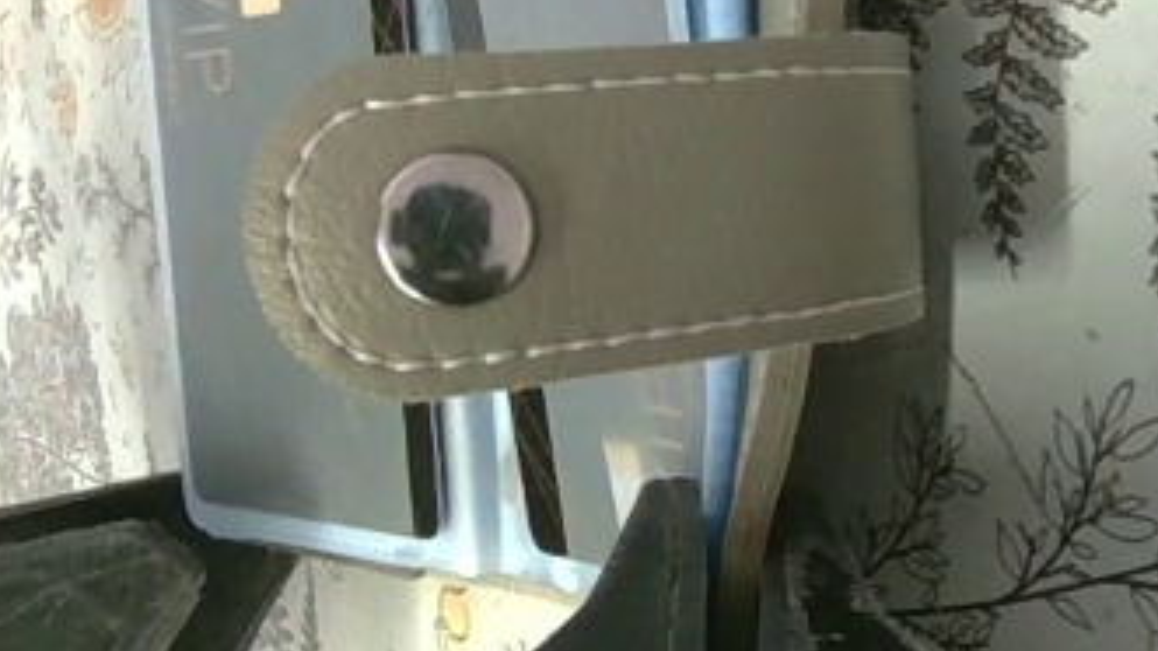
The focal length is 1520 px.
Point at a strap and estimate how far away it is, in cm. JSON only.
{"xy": [711, 162], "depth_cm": 10.5}
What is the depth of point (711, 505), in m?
0.130
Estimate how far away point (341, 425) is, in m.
0.203
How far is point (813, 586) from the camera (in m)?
0.114
